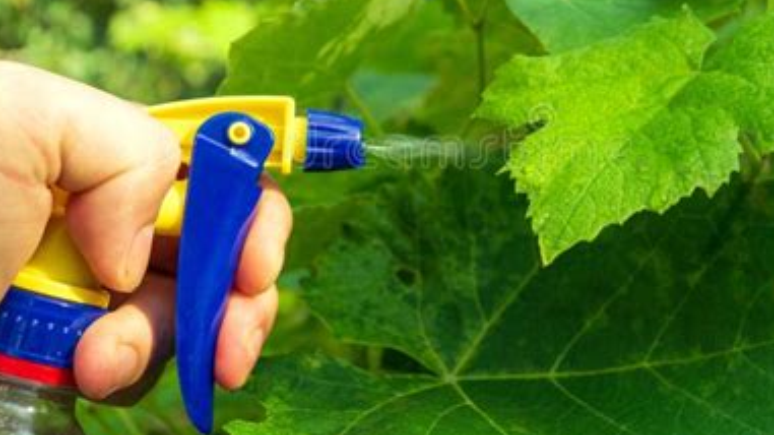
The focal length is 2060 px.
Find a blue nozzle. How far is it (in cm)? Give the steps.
Pixel: (334, 141)
Opposite edges: (307, 110), (358, 167)
Size in the image = √((358 - 307)² + (167 - 110)²) = 76 px
Real size ≈ 2.0 cm
Depth = focal length · real size / size in the image = 2060 · 2.0 / 76 = 54.2 cm
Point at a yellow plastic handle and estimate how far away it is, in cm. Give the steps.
Pixel: (183, 122)
Opposite edges: (21, 287), (291, 98)
Size in the image = √((291 - 21)² + (287 - 98)²) = 330 px
Real size ≈ 8.6 cm
Depth = focal length · real size / size in the image = 2060 · 8.6 / 330 = 53.7 cm
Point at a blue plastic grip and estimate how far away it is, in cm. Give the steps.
Pixel: (214, 246)
Opposite edges: (189, 417), (234, 112)
Size in the image = √((234 - 189)² + (417 - 112)²) = 308 px
Real size ≈ 7.9 cm
Depth = focal length · real size / size in the image = 2060 · 7.9 / 308 = 52.8 cm
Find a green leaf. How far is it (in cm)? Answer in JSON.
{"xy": [665, 116], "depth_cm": 56.0}
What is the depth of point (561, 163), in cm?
55.0
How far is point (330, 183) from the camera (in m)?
0.74
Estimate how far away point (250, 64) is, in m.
0.68
